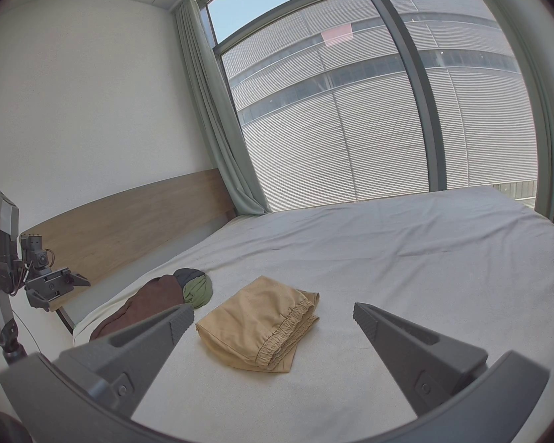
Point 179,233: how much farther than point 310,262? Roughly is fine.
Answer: 490 millimetres
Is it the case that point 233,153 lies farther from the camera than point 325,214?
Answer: Yes
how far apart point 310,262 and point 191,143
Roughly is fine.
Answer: 1315 millimetres
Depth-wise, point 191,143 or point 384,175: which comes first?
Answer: Point 384,175
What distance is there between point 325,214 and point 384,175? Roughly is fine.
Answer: 538 millimetres
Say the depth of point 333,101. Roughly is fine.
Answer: 1032 millimetres
